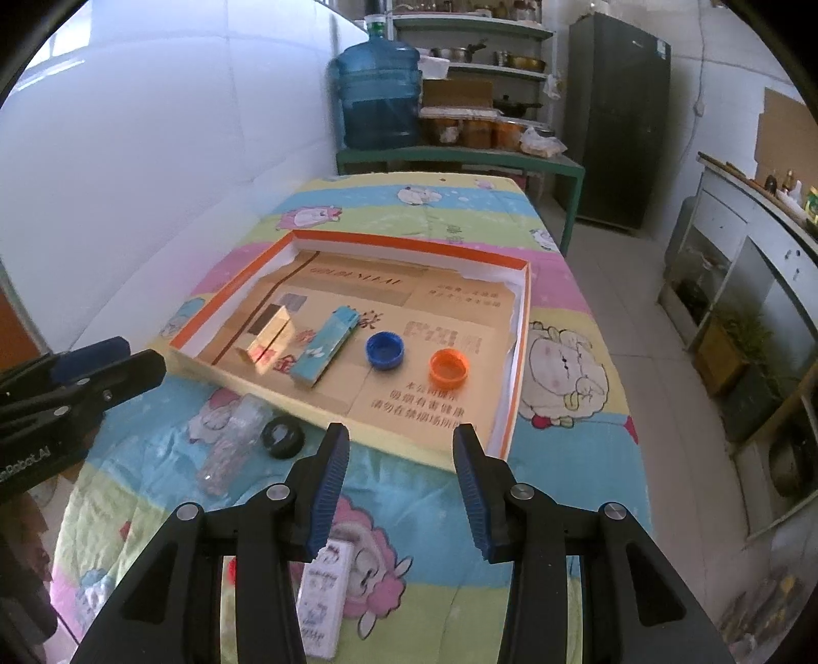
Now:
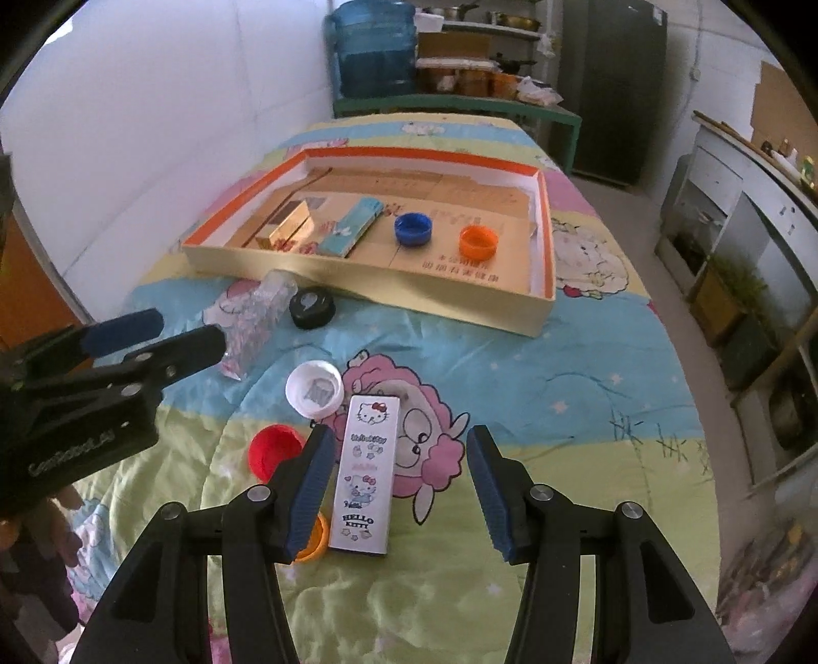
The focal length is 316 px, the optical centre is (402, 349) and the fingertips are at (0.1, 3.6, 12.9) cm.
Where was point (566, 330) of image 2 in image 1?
[525, 472]
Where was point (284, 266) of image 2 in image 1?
[258, 393]
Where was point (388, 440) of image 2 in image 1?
[339, 577]
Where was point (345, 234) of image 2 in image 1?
[317, 356]
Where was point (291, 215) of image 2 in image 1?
[269, 323]
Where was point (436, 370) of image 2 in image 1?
[388, 515]
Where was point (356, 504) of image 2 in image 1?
[311, 621]
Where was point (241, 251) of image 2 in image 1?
[217, 370]
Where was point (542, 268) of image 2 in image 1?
[509, 401]
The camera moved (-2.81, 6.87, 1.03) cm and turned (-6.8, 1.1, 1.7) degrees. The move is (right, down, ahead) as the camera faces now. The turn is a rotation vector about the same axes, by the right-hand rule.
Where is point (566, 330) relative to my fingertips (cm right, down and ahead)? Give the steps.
Match in image 1: (525, 472)
Lens distortion: too large to triangulate
Depth: about 18.9 cm
Right of the camera: about 10.8 cm
Down from the camera: about -1.3 cm
From the fingertips = (right, down, depth) - fingertips = (10.8, -1.3, 18.9) - (0.1, 3.6, 12.9) = (10.7, -4.9, 6.0) cm
Between the fingers? no
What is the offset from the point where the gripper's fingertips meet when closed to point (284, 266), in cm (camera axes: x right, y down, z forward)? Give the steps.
Match in image 1: (258, 393)
Lens distortion: too large to triangulate
Depth: about 20.4 cm
Right of the camera: about -8.2 cm
Down from the camera: about -5.8 cm
From the fingertips = (right, down, depth) - fingertips = (-8.2, -5.8, 20.4) - (0.1, 3.6, 12.9) = (-8.3, -9.4, 7.5) cm
Between the fingers? no
